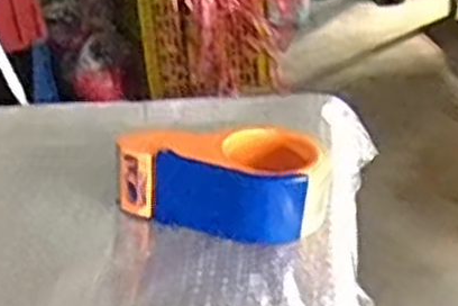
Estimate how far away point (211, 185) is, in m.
0.664
